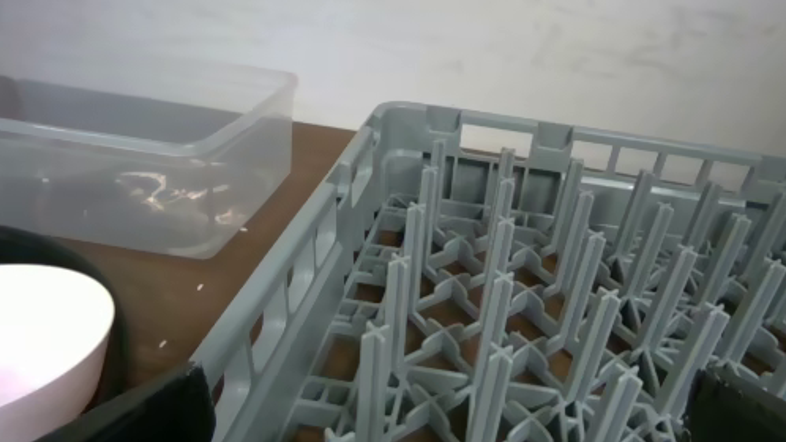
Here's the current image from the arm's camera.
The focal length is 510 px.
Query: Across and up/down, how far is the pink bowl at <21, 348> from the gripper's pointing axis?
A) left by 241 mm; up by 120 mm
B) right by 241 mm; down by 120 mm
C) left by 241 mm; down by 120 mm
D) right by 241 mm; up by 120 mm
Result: C)
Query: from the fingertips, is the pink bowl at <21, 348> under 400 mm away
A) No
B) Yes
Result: B)
